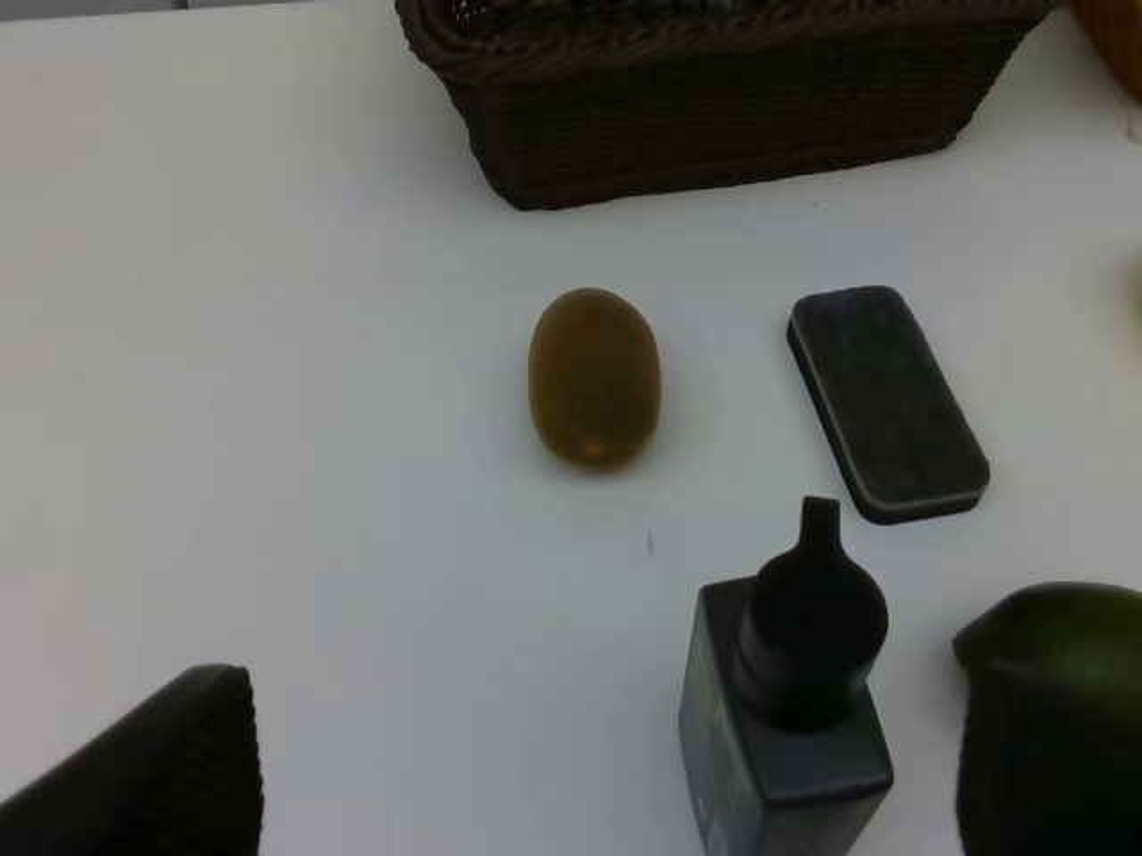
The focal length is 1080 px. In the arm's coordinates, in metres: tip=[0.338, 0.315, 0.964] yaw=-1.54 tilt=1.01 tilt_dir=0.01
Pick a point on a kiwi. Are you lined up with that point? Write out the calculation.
Kiwi: at (593, 375)
Spot straight below the gripper: below the image
Gap right in the image ≈ 0.011 m
Gap up in the image ≈ 0.216 m
Image right, in the arm's axes = (cos(yaw), sin(yaw)) = (cos(-1.54), sin(-1.54)) = (0.031, -1.000)
Image up, in the arm's axes = (-sin(yaw), cos(yaw)) = (1.000, 0.031)
Move = gap right · image right + gap up · image up = 0.011 · (0.031, -1.000) + 0.216 · (1.000, 0.031) = (0.216, -0.004) m
Target = tip + move = (0.338, 0.315) + (0.216, -0.004) = (0.554, 0.311) m
Distance to move = √(0.216² + (-0.004)²) = 0.216 m
Lined up (within 0.02 m)? 0.216 ≥ 0.02, so no
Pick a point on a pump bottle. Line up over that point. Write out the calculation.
Pump bottle: at (794, 705)
Spot straight below the gripper: below the image
Gap right in the image ≈ 0.054 m
Gap up in the image ≈ 0.051 m
Image right, in the arm's axes = (cos(yaw), sin(yaw)) = (cos(-1.54), sin(-1.54)) = (0.031, -1.000)
Image up, in the arm's axes = (-sin(yaw), cos(yaw)) = (1.000, 0.031)
Move = gap right · image right + gap up · image up = 0.054 · (0.031, -1.000) + 0.051 · (1.000, 0.031) = (0.053, -0.052) m
Target = tip + move = (0.338, 0.315) + (0.053, -0.052) = (0.391, 0.263) m
Distance to move = √(0.053² + (-0.052)²) = 0.074 m
Lined up already (within 0.02 m)? 0.074 ≥ 0.02, so no
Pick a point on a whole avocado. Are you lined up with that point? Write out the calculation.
Whole avocado: at (1053, 633)
Spot straight below the gripper: below the image
Gap right in the image ≈ 0.156 m
Gap up in the image ≈ 0.100 m
Image right, in the arm's axes = (cos(yaw), sin(yaw)) = (cos(-1.54), sin(-1.54)) = (0.031, -1.000)
Image up, in the arm's axes = (-sin(yaw), cos(yaw)) = (1.000, 0.031)
Move = gap right · image right + gap up · image up = 0.156 · (0.031, -1.000) + 0.100 · (1.000, 0.031) = (0.105, -0.153) m
Target = tip + move = (0.338, 0.315) + (0.105, -0.153) = (0.443, 0.162) m
Distance to move = √(0.105² + (-0.153)²) = 0.186 m
Lined up (within 0.02 m)? 0.186 ≥ 0.02, so no
